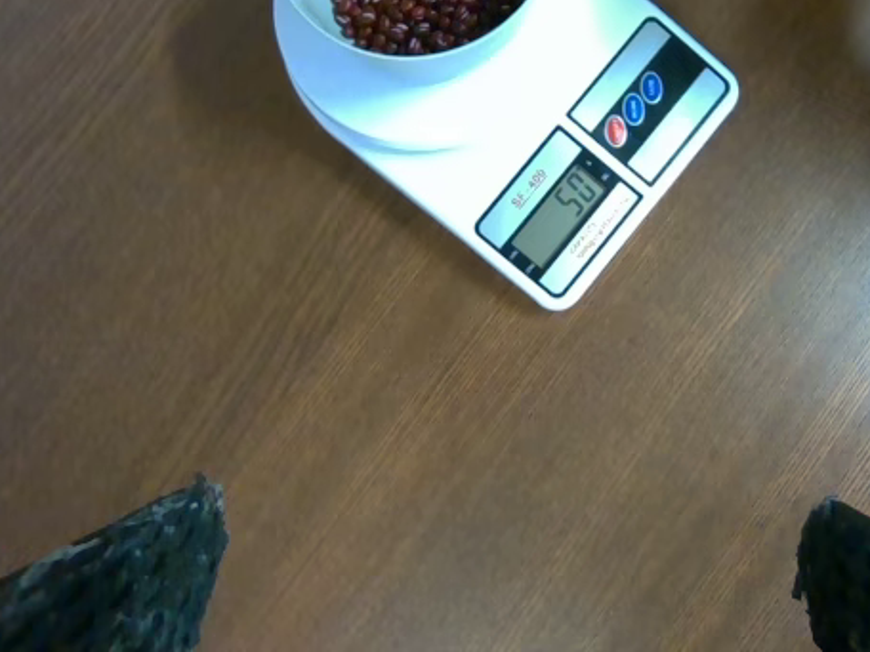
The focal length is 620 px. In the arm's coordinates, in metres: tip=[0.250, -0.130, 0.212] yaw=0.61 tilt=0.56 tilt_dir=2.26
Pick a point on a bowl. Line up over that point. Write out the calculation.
Bowl: pixel (479, 48)
Spot straight below the gripper: (539, 419)
Error right in the picture ≈ -0.025 m
Error up in the picture ≈ 0.156 m
Picture right, in the arm's axes = (cos(yaw), sin(yaw)) = (cos(0.61), sin(0.61)) = (0.820, 0.573)
Picture up, in the arm's axes = (-sin(yaw), cos(yaw)) = (-0.573, 0.820)
Move = error right × picture right + error up × picture up = -0.025 × (0.820, 0.573) + 0.156 × (-0.573, 0.820) = (-0.110, 0.114) m
Target = tip + move = (0.250, -0.130) + (-0.110, 0.114) = (0.140, -0.016) m
Distance to move = √((-0.110)² + 0.114²) = 0.158 m
Lined up to begin with (within 0.02 m)? 0.158 ≥ 0.02, so no
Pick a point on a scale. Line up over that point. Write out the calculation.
Scale: pixel (540, 147)
Spot straight below the gripper: (539, 419)
Error right in the picture ≈ -0.001 m
Error up in the picture ≈ 0.135 m
Picture right, in the arm's axes = (cos(yaw), sin(yaw)) = (cos(0.61), sin(0.61)) = (0.820, 0.573)
Picture up, in the arm's axes = (-sin(yaw), cos(yaw)) = (-0.573, 0.820)
Move = error right × picture right + error up × picture up = -0.001 × (0.820, 0.573) + 0.135 × (-0.573, 0.820) = (-0.078, 0.110) m
Target = tip + move = (0.250, -0.130) + (-0.078, 0.110) = (0.172, -0.020) m
Distance to move = √((-0.078)² + 0.110²) = 0.135 m
Lined up to begin with (within 0.02 m)? 0.135 ≥ 0.02, so no
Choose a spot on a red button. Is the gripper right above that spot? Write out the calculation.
Red button: pixel (617, 128)
Spot straight below the gripper: (539, 419)
Error right in the picture ≈ 0.037 m
Error up in the picture ≈ 0.146 m
Picture right, in the arm's axes = (cos(yaw), sin(yaw)) = (cos(0.61), sin(0.61)) = (0.820, 0.573)
Picture up, in the arm's axes = (-sin(yaw), cos(yaw)) = (-0.573, 0.820)
Move = error right × picture right + error up × picture up = 0.037 × (0.820, 0.573) + 0.146 × (-0.573, 0.820) = (-0.053, 0.141) m
Target = tip + move = (0.250, -0.130) + (-0.053, 0.141) = (0.197, 0.011) m
Distance to move = √((-0.053)² + 0.141²) = 0.151 m
Lined up (within 0.02 m)? 0.151 ≥ 0.02, so no
